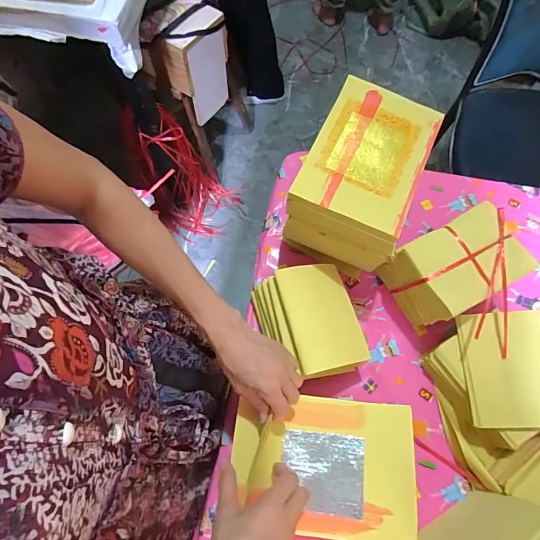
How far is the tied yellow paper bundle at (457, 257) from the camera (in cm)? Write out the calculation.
Opposite edges: (395, 301), (509, 232)
Real size ≈ 21.8 cm
Size in the image = √((509 − 395)² + (301 − 232)²) = 133 px
Focal length ≈ 360 px
Depth = focal length × real size / size in the image = 360 × 21.8 / 133 = 59.0 cm
